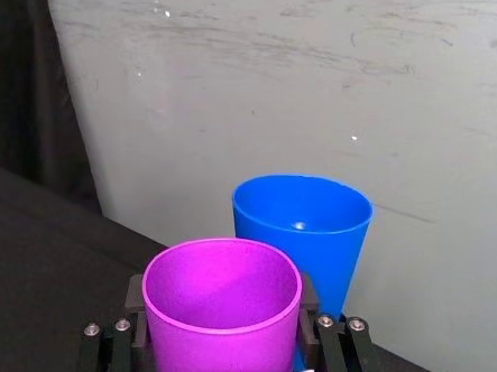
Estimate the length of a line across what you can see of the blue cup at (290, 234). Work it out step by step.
Actual span ≈ 5.7 cm
Opposite edges: (235, 217), (357, 256)
Span in pixels = √((357 - 235)² + (256 - 217)²) = 128 px
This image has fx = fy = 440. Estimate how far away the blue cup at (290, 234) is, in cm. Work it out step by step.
Depth = focal length · actual span / span in pixels = 440 · 5.7 / 128 = 19.6 cm
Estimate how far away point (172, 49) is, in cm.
73.1
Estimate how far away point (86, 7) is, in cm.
83.7
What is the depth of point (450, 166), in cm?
50.7
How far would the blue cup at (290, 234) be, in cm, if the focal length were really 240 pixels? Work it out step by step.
Depth = focal length · actual span / span in pixels = 240 · 5.7 / 128 = 10.7 cm
